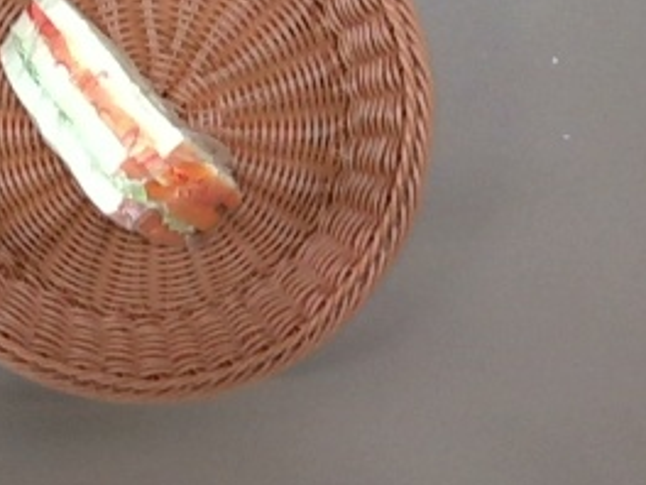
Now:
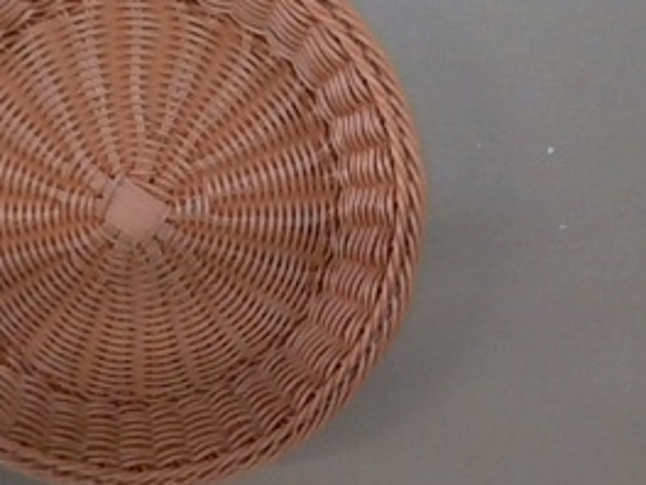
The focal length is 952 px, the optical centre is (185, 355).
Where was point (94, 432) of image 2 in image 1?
[111, 344]
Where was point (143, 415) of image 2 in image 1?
[158, 327]
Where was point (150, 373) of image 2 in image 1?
[164, 286]
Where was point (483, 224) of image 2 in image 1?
[489, 134]
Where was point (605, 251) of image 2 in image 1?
[608, 159]
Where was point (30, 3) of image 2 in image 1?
out of view
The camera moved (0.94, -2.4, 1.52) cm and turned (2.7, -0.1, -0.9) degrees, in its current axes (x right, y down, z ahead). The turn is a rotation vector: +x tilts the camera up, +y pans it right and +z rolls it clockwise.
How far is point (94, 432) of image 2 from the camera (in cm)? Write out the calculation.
Match in image 1: (111, 344)
Lens distortion: small
Without the rotation = (111, 344) rotated by (-2.7, 0.1, 0.9) degrees = (112, 388)
Parallax in y = 388 − 432 = -44 px
Pixels from centre = 388 − 355 = 33 px
Depth = (focal length × move down − pixels from centre × move ahead) / parallax = (952 × (-2.4) − 33 × 1.52) / (-44) = (-2284.8 − 50.16) / (-44) = -2334.96 / (-44) = 53.1 cm
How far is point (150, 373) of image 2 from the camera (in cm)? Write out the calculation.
Match in image 1: (164, 286)
Lens distortion: small
Without the rotation = (164, 286) rotated by (-2.7, 0.1, 0.9) degrees = (166, 331)
Parallax in y = 331 − 373 = -42 px
Pixels from centre = 331 − 355 = -24 px
Depth = (focal length × move down − pixels from centre × move ahead) / parallax = (952 × (-2.4) − (-24) × 1.52) / (-42) = (-2284.8 − (-36.48)) / (-42) = -2248.32 / (-42) = 53.5 cm
